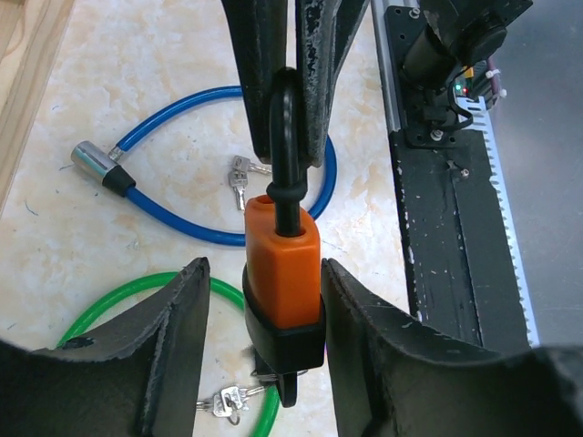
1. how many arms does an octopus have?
An octopus has eight arms.
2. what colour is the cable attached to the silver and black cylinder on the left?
Blue
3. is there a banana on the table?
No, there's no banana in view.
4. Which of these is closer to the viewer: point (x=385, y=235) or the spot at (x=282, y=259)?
the spot at (x=282, y=259)
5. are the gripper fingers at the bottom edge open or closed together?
They're open, with a gap between the fingertips.
